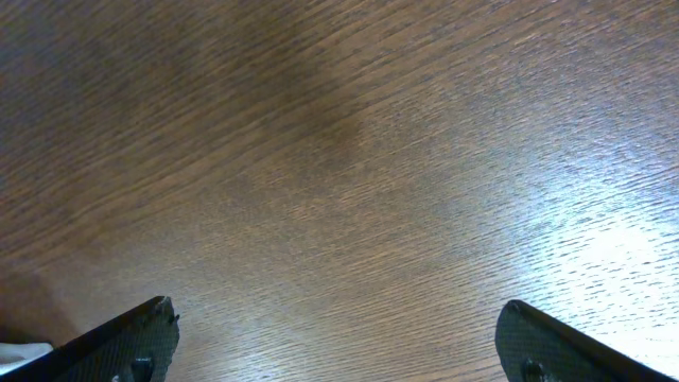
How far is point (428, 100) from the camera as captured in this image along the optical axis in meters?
0.142

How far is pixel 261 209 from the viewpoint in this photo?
6.66 inches

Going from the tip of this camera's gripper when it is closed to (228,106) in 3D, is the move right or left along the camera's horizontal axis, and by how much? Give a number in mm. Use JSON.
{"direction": "left", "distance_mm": 48}

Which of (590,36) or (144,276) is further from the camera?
(144,276)

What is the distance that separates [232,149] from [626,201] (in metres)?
0.174

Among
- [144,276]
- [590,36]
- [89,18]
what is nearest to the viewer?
[590,36]

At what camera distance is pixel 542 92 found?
0.444ft

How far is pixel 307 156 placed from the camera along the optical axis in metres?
0.157

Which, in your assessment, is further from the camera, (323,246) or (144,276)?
(144,276)

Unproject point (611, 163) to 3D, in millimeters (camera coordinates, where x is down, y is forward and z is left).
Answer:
(-11, 140, -113)

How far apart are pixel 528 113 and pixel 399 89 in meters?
0.053

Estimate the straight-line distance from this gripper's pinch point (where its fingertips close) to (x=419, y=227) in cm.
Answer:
7.9

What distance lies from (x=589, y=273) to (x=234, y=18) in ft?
0.633

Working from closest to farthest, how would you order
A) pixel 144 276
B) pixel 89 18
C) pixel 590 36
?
pixel 590 36, pixel 89 18, pixel 144 276

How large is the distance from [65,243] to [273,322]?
0.127 m

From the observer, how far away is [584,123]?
137 millimetres

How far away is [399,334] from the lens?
18.2 cm

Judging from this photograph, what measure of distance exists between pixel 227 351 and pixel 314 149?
0.443 ft

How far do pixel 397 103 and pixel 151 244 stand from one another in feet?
0.485

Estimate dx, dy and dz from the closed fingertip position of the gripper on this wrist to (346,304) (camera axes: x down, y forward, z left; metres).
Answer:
(0.025, 0.085, -0.005)

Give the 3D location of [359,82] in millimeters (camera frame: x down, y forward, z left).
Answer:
(-45, 144, -9)

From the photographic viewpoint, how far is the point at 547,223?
5.98 inches

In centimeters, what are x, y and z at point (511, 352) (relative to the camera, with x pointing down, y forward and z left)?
(4.2, 8.8, -4.5)

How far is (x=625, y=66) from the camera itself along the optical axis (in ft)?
0.421

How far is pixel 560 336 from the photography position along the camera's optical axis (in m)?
0.071

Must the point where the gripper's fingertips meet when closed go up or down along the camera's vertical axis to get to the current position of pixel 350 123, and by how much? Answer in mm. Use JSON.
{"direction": "up", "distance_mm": 63}
